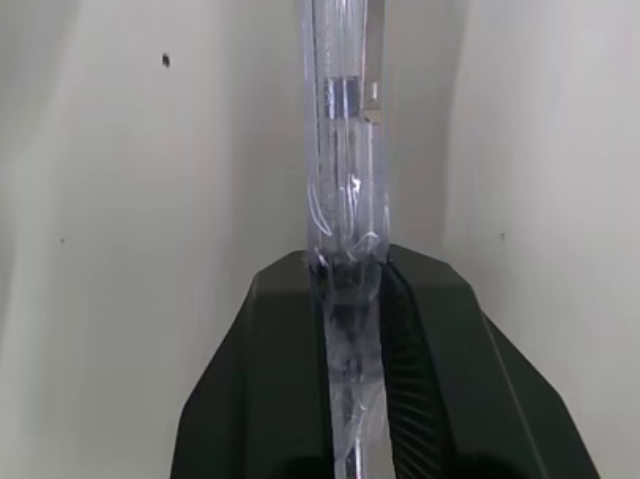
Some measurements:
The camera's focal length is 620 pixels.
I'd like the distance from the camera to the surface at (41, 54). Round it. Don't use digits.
Eleven centimetres.
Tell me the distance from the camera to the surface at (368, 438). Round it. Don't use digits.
Ten centimetres.
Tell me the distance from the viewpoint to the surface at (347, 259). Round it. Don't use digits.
Ten centimetres.
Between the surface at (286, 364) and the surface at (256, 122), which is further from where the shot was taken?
The surface at (256, 122).
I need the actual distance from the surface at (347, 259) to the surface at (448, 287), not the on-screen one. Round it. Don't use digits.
Two centimetres.
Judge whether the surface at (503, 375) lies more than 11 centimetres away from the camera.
No.
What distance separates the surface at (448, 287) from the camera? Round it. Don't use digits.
Eight centimetres.
